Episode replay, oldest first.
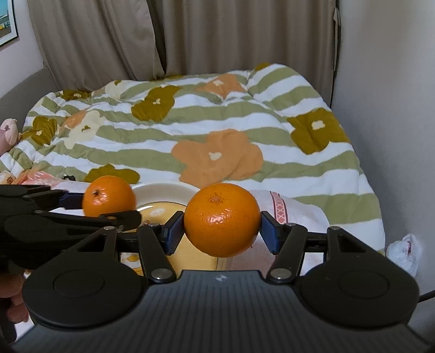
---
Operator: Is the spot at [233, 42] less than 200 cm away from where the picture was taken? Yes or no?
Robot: Yes
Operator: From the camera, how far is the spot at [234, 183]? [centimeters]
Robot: 54.6
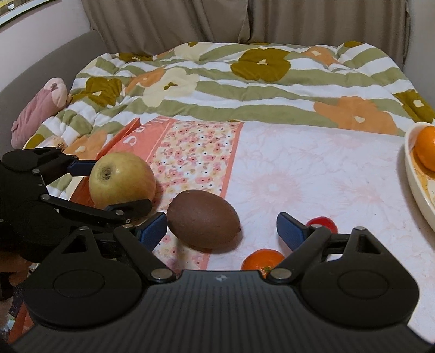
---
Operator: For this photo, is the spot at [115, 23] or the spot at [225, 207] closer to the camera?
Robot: spot at [225, 207]
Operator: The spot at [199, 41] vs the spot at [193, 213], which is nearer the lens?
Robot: spot at [193, 213]
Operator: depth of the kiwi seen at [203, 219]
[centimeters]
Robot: 15.5
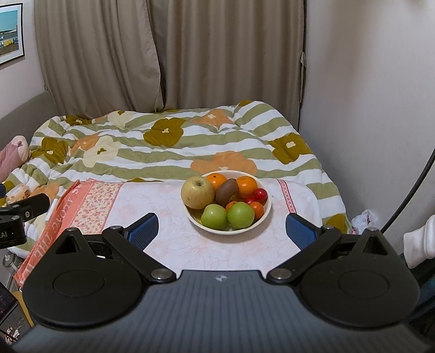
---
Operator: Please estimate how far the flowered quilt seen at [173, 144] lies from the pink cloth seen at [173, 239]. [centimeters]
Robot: 71.3
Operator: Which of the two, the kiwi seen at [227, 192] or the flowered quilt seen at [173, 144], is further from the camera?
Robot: flowered quilt
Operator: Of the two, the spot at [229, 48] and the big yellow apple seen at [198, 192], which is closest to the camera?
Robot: big yellow apple seen at [198, 192]
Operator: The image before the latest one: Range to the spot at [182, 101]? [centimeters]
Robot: 69.1
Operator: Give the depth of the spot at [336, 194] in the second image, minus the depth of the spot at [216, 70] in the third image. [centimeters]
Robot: -116.1
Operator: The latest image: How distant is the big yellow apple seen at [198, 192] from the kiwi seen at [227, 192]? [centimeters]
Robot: 6.5
